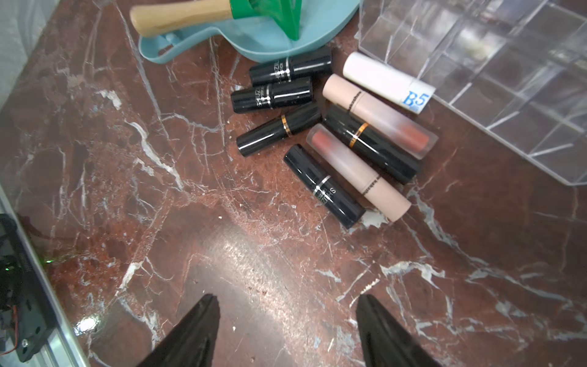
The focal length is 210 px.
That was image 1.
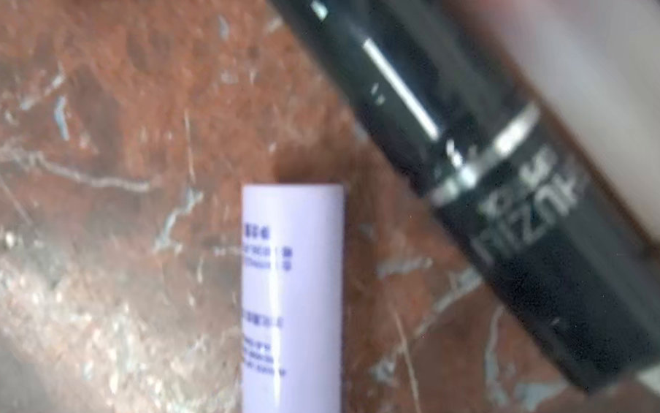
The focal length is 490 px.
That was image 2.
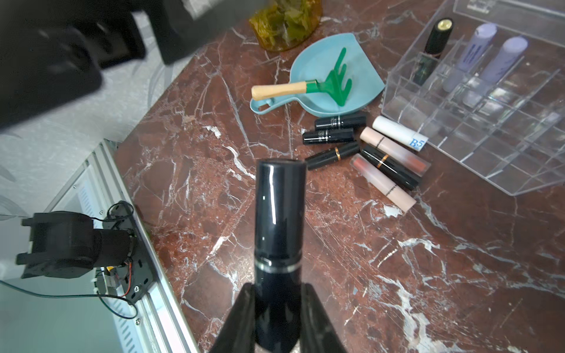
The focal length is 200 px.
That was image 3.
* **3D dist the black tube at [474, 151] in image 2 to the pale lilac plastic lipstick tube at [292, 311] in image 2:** 3.3 cm.
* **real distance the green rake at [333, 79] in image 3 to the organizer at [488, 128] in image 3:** 21.0 cm.
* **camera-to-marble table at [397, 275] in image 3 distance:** 24.2 cm.
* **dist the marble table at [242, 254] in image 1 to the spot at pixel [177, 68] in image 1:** 21.2 cm.
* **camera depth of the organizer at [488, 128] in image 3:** 24.5 cm.
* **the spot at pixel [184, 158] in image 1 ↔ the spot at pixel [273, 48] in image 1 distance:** 14.1 cm.
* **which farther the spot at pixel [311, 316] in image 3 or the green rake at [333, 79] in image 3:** The green rake at [333, 79] in image 3.
